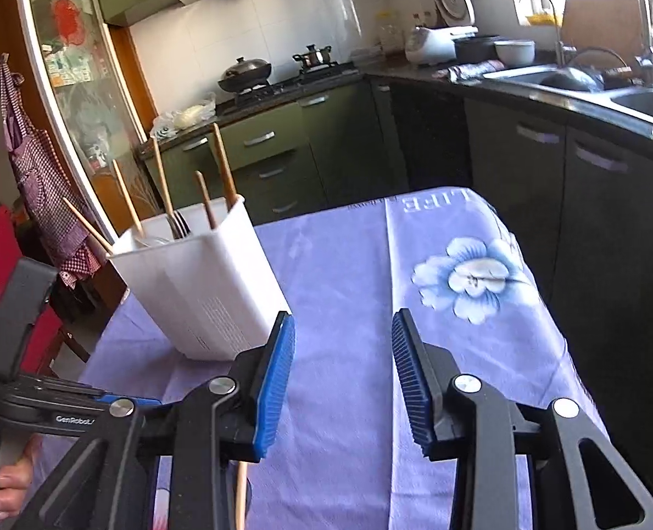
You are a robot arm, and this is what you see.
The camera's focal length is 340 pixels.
* **farther item, pixel (206, 329) vs pixel (288, 73):** Pixel (288, 73)
* **pixel (430, 422) camera distance:** 3in
* **camera-to-pixel (519, 25) distance:** 39in
* **pixel (157, 377) camera distance:** 14in
* **measured depth of pixel (434, 313):** 13in
* **pixel (111, 340) observed depth:** 17in
